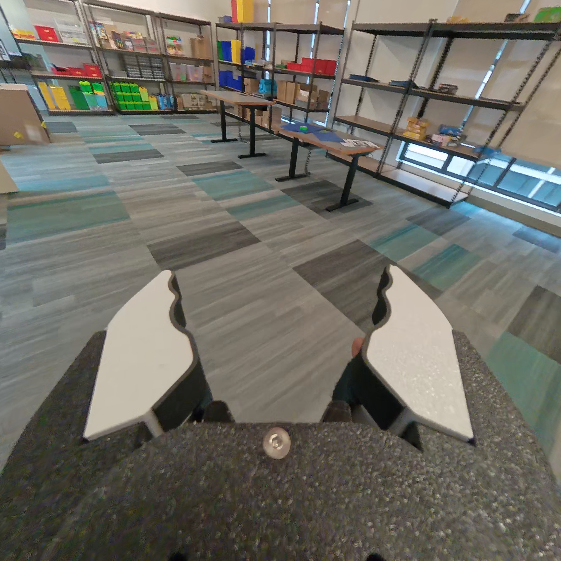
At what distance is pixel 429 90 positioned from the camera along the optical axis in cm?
339.8

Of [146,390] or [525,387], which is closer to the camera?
[146,390]

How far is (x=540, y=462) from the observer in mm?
50

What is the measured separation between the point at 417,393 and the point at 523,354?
2295mm

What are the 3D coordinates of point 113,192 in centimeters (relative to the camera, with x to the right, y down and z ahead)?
(-196.1, -103.4, 276.3)

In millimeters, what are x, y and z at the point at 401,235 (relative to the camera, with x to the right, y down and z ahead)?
(1369, -515, 2667)

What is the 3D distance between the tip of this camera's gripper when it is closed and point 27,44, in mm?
8283

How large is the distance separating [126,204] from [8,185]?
1.186m

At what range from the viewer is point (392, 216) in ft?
9.783

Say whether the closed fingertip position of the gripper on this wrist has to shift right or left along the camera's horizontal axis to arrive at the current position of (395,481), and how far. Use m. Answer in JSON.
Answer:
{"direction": "right", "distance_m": 0.023}

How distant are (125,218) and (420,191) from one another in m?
3.926

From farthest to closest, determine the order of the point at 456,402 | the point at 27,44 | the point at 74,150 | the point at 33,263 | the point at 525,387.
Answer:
the point at 27,44
the point at 74,150
the point at 33,263
the point at 525,387
the point at 456,402

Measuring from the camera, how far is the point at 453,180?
3.738m

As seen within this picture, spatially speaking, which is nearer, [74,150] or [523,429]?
[523,429]

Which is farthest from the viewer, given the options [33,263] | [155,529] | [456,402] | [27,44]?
[27,44]

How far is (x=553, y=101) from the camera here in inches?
106.71

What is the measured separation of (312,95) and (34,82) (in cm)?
555.3

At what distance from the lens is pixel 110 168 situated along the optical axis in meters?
3.266

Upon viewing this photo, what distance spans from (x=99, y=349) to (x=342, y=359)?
5.023 ft

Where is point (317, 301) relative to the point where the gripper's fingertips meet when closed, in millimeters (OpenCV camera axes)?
(284, 170, 1659)

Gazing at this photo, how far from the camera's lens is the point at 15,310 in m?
1.496

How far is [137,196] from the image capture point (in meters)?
2.745

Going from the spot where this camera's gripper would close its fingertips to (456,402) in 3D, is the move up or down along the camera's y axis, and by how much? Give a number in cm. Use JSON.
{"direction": "down", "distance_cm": 4.1}

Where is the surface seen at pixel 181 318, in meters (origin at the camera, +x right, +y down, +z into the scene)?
(-0.042, 0.016, 0.101)

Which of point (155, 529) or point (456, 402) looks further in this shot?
point (456, 402)

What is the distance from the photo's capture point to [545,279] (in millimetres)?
2290

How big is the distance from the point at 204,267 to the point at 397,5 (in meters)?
4.862
